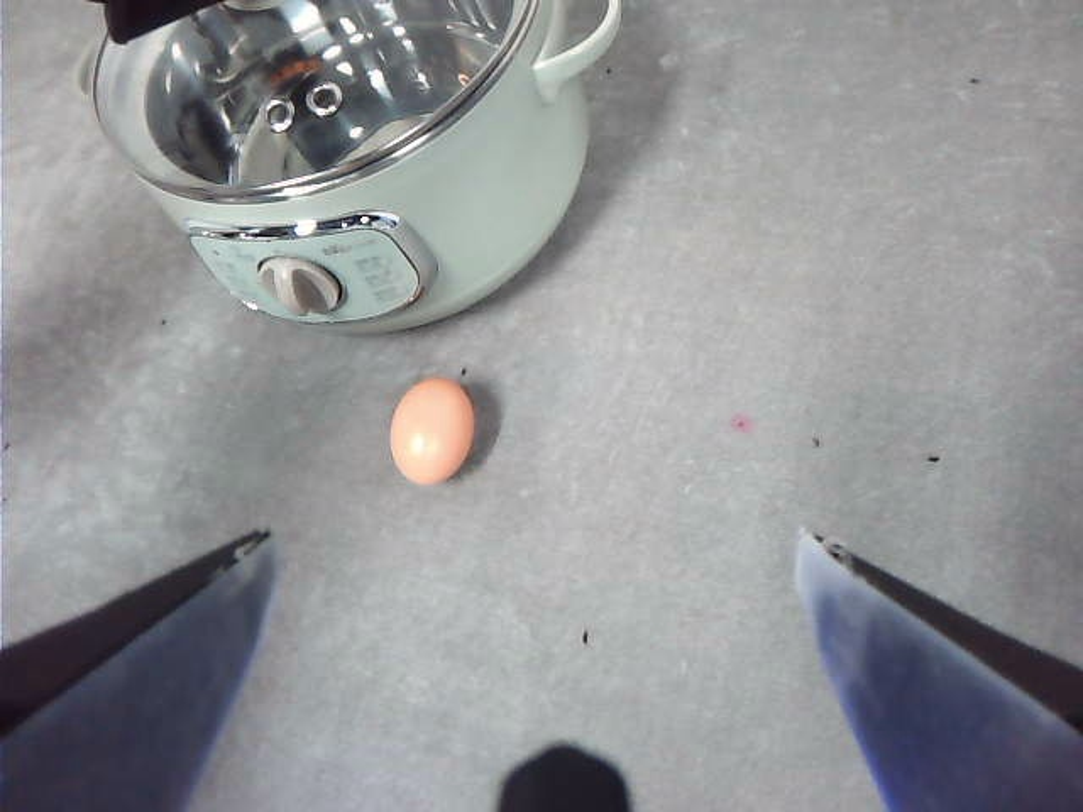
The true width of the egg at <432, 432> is 4 cm.
